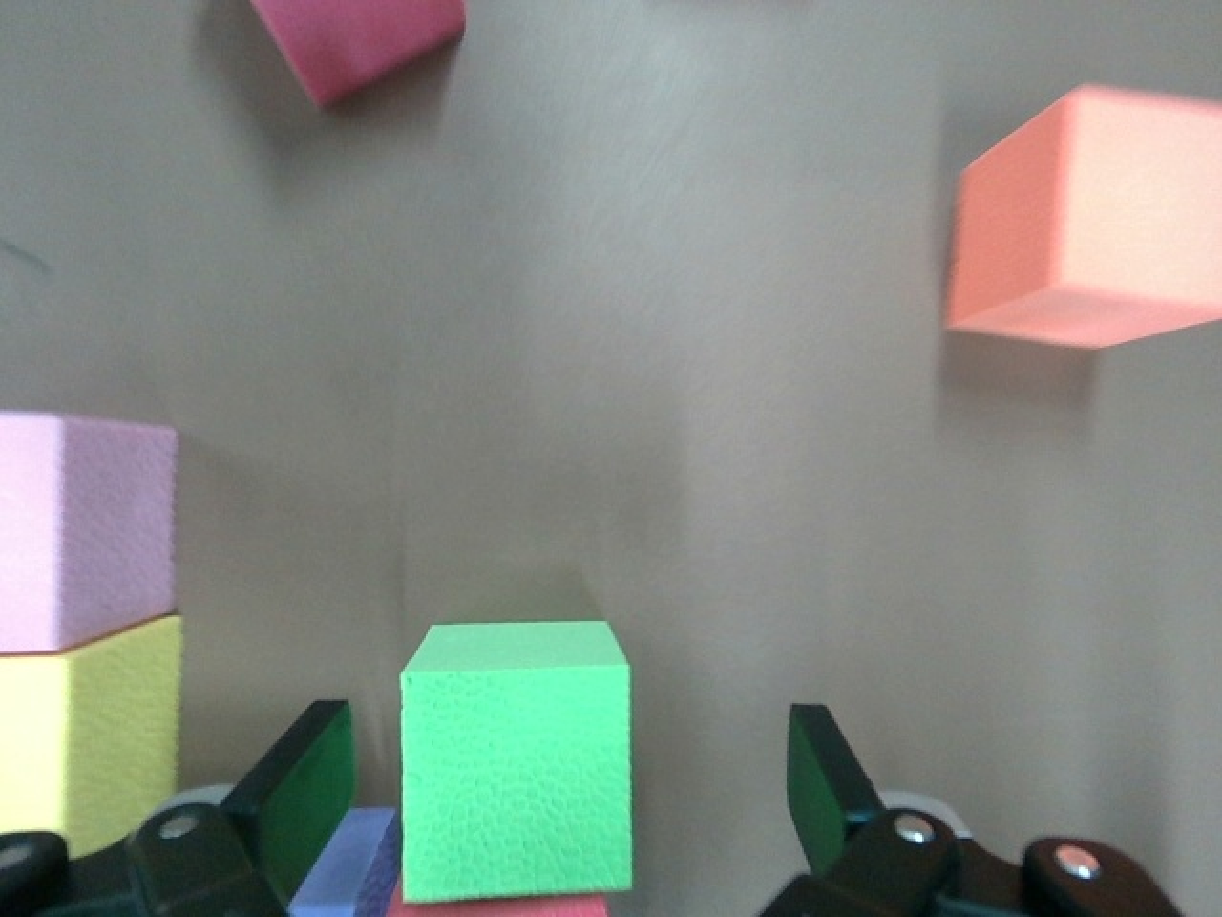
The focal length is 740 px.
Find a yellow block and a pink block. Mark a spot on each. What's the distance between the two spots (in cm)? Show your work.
Yellow block: at (86, 711), depth ≈ 19.2 cm
Pink block: at (86, 486), depth ≈ 19.4 cm
Gap across the image ≈ 5.9 cm
Depth gap = 19.4 − 19.2 = 0.2 cm
Total distance = √(gap across the image² + depth gap²) = √(5.9² + 0.2²) = 5.9 cm
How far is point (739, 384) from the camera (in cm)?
26.0
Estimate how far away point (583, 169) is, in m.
0.257
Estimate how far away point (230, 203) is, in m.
0.244
